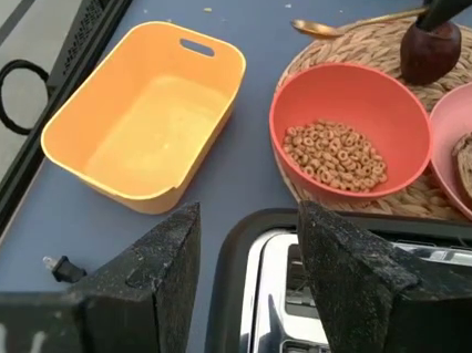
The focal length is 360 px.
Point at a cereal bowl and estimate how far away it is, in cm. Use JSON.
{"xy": [345, 93], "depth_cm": 38.6}
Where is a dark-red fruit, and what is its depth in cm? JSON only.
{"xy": [431, 49], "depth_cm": 38.3}
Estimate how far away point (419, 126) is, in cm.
33.9
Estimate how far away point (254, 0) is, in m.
0.543
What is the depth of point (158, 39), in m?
0.423
